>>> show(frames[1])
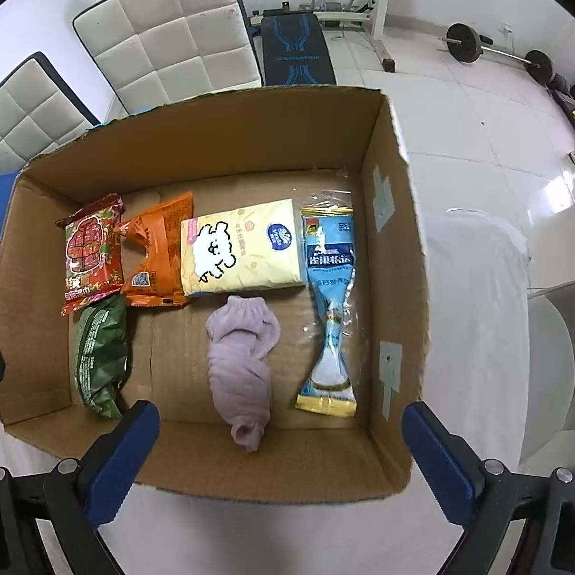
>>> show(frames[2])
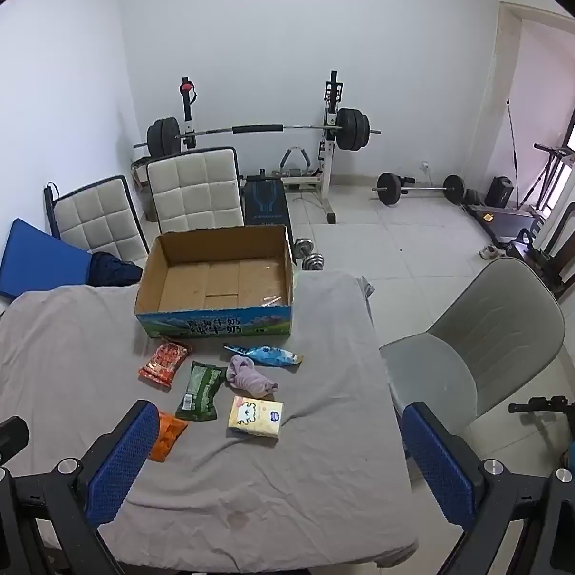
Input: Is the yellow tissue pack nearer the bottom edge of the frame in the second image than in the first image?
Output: Yes.
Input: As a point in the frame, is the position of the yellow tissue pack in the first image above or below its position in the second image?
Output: Above.
